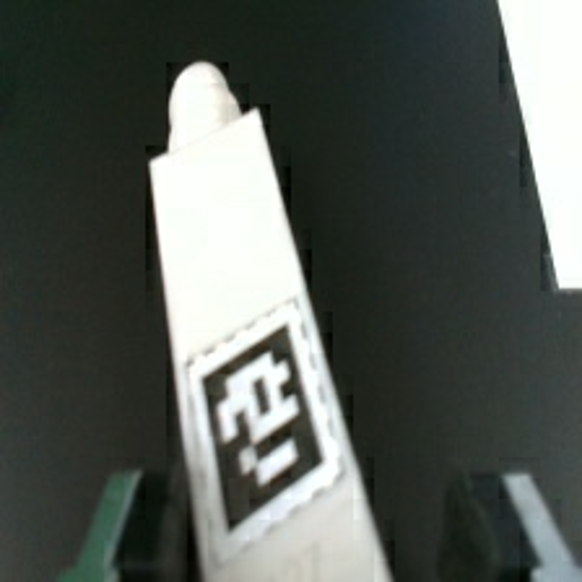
is the leg @ (248, 287) behind pixel (35, 128) depth-wise
A: No B: Yes
A: No

Pixel (404, 549) vs pixel (406, 177), which is nearer the lens?
A: pixel (406, 177) B: pixel (404, 549)
B: pixel (404, 549)

Is distance camera to pixel (414, 385) smaller than 6.3 centimeters?
A: No B: Yes
A: No

From the camera's point of view, which is nearer: pixel (518, 245) or pixel (271, 320)?
A: pixel (518, 245) B: pixel (271, 320)
B: pixel (271, 320)

How far away does pixel (68, 370) sit from the point where this was shot?
A: 6 centimeters B: 13 centimeters C: 8 centimeters D: 19 centimeters
B: 13 centimeters

